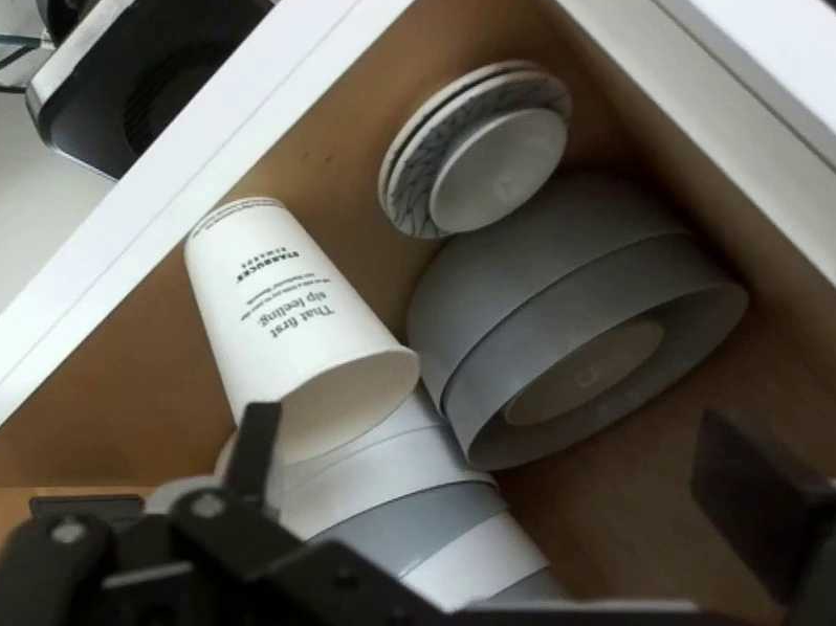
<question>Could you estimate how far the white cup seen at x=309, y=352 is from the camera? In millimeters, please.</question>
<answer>The depth is 274 millimeters.</answer>
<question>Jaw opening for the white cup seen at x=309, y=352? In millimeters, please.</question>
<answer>63 millimeters</answer>
